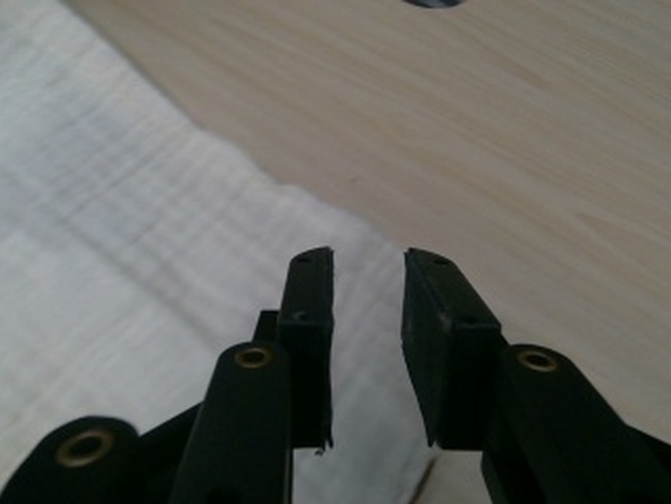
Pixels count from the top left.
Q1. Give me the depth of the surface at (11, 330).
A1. 14.5 centimeters

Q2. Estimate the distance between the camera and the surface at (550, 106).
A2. 20.5 centimeters

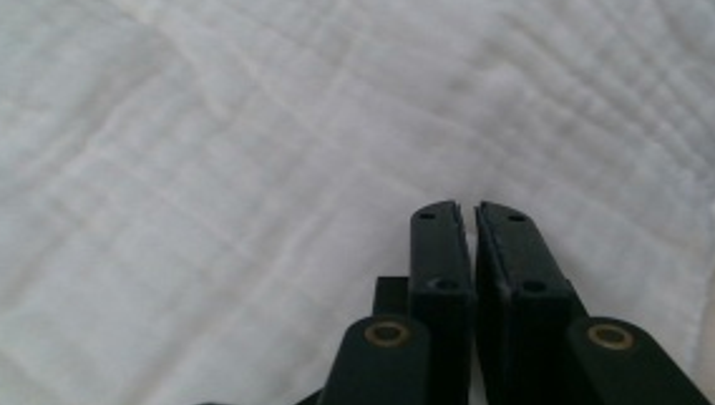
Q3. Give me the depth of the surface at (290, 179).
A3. 10.7 centimeters

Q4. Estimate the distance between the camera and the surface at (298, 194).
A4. 10.5 centimeters

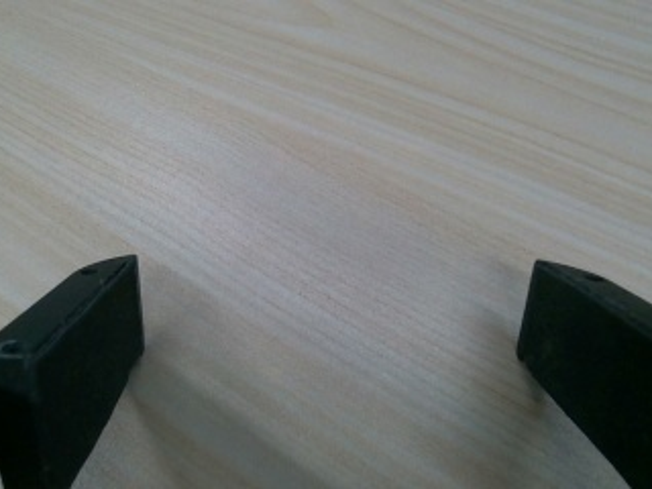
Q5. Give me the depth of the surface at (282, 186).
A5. 12.2 centimeters

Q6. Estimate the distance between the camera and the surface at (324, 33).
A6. 15.3 centimeters

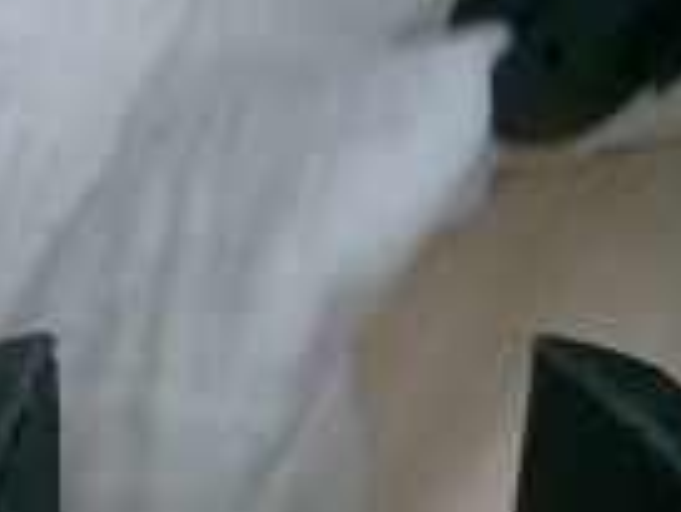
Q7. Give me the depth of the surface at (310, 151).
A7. 13.3 centimeters

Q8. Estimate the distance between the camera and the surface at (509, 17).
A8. 15.1 centimeters

